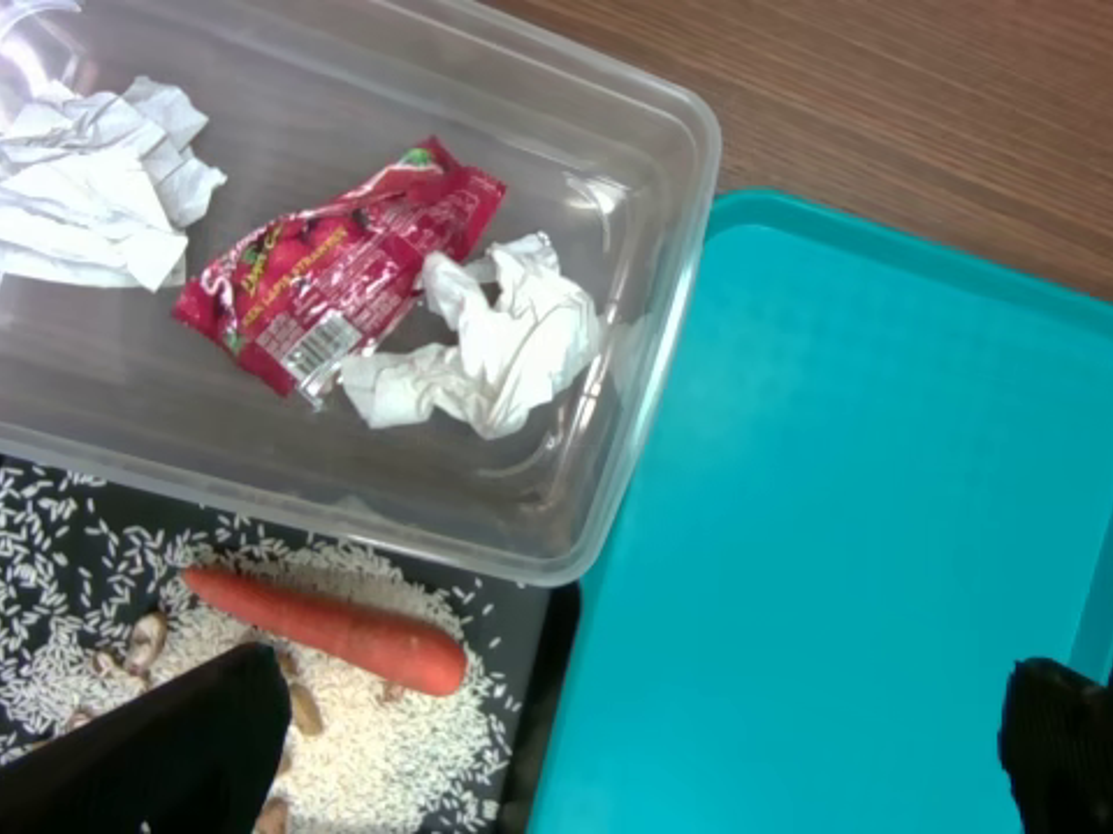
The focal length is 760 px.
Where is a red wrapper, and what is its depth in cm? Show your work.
Position in the image: (302, 297)
Opposite edges: (235, 361), (446, 153)
Size in pixels = √((446 − 235)² + (361 − 153)²) = 296 px
Actual size ≈ 12.3 cm
Distance = focal length × actual size / size in pixels = 760 × 12.3 / 296 = 31.6 cm
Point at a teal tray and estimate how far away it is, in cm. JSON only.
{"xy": [884, 522], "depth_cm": 40.1}
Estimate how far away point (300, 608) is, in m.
0.335
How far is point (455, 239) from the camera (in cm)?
32.4
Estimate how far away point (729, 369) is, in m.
0.381
